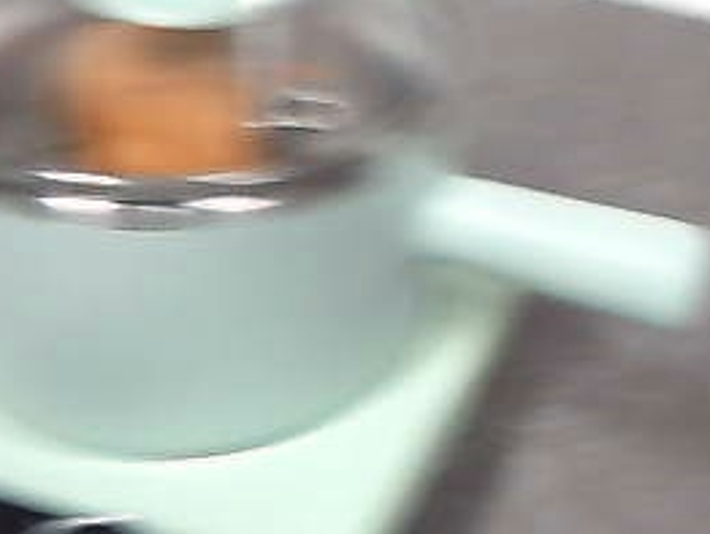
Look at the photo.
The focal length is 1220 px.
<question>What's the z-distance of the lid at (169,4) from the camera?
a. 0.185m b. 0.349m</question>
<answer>b. 0.349m</answer>
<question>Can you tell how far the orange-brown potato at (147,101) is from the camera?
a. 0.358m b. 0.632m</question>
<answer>a. 0.358m</answer>
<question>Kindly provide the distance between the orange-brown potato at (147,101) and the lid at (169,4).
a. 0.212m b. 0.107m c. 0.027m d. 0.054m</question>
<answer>c. 0.027m</answer>
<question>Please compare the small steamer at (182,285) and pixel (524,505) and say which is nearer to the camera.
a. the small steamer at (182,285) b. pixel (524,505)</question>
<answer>a. the small steamer at (182,285)</answer>
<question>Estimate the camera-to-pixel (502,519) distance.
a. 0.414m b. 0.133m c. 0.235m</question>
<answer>a. 0.414m</answer>
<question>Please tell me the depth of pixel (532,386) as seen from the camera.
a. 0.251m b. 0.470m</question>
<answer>b. 0.470m</answer>
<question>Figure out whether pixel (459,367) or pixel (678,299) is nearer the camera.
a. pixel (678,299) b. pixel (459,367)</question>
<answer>a. pixel (678,299)</answer>
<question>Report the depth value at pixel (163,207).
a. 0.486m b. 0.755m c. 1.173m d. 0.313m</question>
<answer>d. 0.313m</answer>
